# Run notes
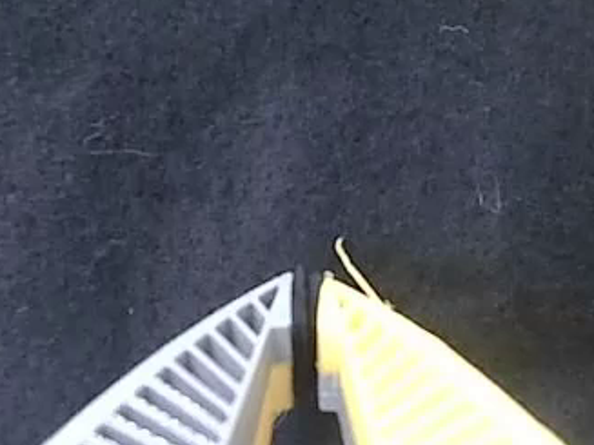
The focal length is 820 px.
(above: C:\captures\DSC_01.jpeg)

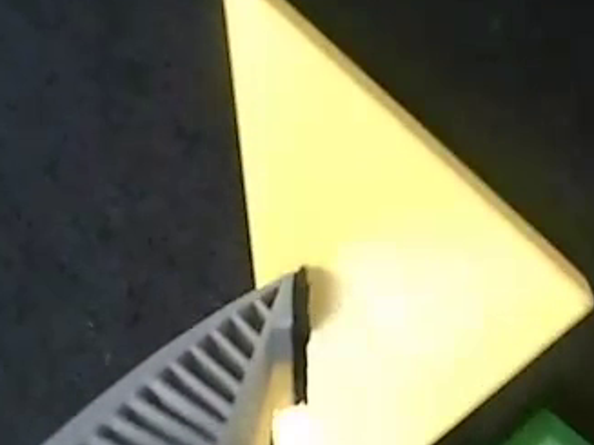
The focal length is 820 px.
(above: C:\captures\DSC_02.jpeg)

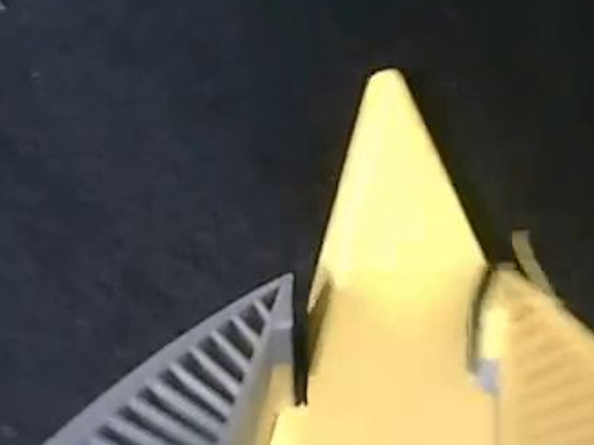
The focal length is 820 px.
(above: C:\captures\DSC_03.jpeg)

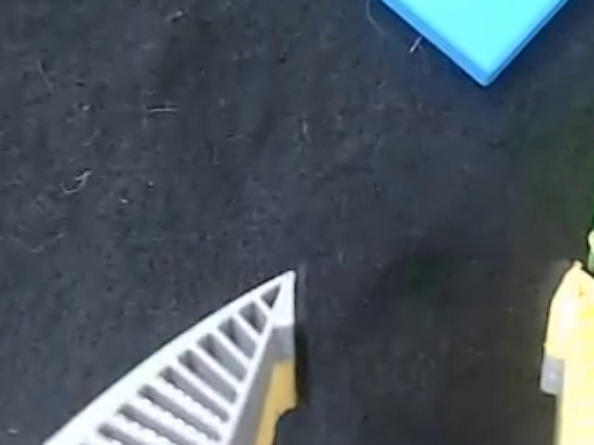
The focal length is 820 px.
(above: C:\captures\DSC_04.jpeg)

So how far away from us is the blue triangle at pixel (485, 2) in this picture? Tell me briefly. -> About 14.9 centimetres from the camera.
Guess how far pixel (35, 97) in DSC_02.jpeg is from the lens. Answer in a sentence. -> It's about 12.6 centimetres away.
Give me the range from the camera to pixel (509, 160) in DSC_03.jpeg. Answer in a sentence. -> It's about 11.2 centimetres away.
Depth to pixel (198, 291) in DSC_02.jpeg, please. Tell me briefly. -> Roughly 13.8 centimetres from the viewpoint.
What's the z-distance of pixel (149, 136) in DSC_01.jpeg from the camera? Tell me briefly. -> Estimated at 14.1 centimetres.
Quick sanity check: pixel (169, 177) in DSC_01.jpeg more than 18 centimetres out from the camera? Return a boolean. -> false
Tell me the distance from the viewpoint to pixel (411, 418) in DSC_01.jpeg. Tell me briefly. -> About 10.0 centimetres from the camera.
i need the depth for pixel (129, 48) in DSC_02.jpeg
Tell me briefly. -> Around 12.1 centimetres.
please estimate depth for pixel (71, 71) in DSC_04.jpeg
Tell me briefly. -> Somewhere near 16.6 centimetres.
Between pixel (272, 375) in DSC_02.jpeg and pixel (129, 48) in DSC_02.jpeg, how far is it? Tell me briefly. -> Close to 5.1 centimetres.
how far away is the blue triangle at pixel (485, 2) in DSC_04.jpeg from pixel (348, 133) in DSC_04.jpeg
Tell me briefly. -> Looks like 3.5 centimetres.
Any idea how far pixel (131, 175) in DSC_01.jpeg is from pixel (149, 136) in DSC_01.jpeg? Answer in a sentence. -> It's about 0.7 centimetres.
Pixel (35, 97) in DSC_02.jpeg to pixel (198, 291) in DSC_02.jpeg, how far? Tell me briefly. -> Straight line: 4.0 centimetres.
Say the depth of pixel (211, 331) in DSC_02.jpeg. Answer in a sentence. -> The depth is 11.0 centimetres.
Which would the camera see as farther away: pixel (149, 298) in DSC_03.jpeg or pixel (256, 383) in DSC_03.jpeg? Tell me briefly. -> Pixel (149, 298) in DSC_03.jpeg, I'd say.
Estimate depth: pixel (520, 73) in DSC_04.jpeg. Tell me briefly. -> 15.4 centimetres.
